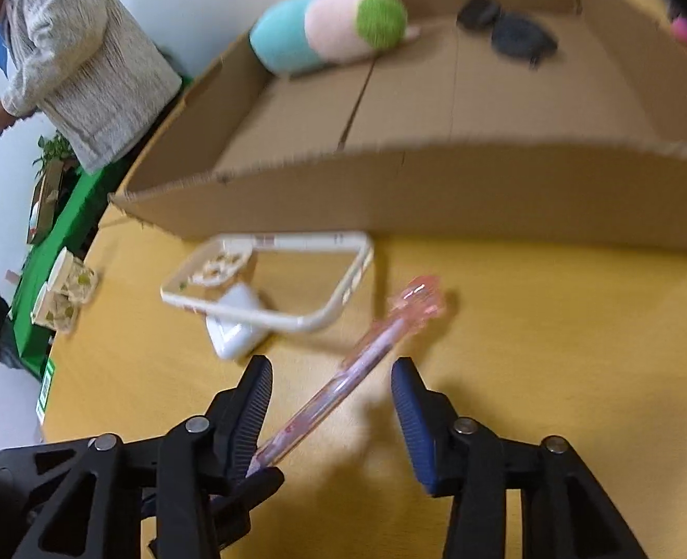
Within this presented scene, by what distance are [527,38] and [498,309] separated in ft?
0.752

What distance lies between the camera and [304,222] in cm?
18.3

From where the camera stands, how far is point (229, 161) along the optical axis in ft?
0.968

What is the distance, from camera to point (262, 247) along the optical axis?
0.219 m

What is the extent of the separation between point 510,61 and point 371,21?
129 mm

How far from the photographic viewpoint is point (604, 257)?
0.393ft

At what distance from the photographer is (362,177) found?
125 millimetres

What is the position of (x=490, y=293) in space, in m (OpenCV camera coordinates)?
(0.070, 0.007, 0.142)

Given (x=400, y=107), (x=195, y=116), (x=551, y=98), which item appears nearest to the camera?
(x=551, y=98)

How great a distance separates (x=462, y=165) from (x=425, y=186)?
0.022 m

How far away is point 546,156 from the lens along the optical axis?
84 mm

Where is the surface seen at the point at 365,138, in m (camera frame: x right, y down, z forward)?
(0.017, -0.104, 0.219)

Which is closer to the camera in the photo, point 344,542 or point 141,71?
point 344,542

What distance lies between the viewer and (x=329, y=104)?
26.3 centimetres

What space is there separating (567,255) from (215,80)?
1.204 ft

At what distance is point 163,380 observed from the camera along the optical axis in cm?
21.2

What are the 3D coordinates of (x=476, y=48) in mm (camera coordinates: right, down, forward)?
(126, -213, 221)

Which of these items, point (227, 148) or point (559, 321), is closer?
point (559, 321)

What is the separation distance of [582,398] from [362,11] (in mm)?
327

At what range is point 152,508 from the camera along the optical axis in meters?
0.073

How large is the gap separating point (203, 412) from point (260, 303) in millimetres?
84

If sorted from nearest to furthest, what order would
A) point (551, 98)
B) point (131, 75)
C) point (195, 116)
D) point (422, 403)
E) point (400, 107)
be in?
1. point (422, 403)
2. point (551, 98)
3. point (400, 107)
4. point (195, 116)
5. point (131, 75)

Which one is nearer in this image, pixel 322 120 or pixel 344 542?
pixel 344 542
